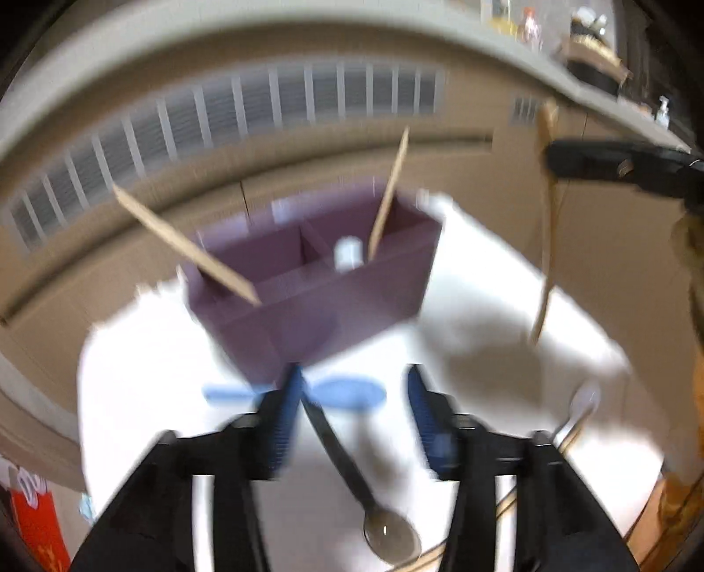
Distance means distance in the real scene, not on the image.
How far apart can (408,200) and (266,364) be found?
17.5 cm

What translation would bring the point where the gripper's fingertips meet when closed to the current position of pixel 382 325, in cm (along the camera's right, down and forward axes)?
(2.4, -1.2, 8.7)

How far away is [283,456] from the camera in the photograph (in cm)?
7.1

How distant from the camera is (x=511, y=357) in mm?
222

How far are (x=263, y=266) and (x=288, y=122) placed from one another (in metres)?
0.16

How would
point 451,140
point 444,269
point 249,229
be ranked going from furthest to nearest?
point 451,140 → point 444,269 → point 249,229

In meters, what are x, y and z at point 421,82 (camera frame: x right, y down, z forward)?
(0.089, -0.277, 0.260)

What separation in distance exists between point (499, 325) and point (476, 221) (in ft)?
1.16

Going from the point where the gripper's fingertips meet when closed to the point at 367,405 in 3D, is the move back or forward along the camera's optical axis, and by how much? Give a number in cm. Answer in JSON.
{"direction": "forward", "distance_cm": 6.9}

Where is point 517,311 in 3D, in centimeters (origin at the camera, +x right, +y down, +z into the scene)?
(18.2, 1.5, 26.0)

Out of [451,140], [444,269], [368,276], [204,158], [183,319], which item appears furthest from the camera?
[451,140]

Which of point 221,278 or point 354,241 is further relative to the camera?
point 354,241

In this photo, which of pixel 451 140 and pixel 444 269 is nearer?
pixel 444 269

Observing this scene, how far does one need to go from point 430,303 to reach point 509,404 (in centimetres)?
12.8

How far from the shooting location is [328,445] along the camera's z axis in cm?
17.8

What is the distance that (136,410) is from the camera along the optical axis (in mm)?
181

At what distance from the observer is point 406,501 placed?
0.15 metres

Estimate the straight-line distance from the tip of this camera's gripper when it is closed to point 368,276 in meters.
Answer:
0.06

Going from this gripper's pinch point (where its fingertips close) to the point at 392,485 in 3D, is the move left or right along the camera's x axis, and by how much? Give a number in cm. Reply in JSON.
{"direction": "right", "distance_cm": 2.8}

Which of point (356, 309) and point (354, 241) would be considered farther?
point (354, 241)

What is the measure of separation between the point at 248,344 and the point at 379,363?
0.12 metres

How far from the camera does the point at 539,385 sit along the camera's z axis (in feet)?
0.65

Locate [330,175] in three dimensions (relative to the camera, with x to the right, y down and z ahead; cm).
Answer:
(-2.8, -14.8, 30.5)

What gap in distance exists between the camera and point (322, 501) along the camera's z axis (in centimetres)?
14.9

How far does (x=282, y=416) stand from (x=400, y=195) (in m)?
0.20

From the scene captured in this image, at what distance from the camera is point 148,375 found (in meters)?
0.21

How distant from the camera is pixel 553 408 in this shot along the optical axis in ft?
0.60
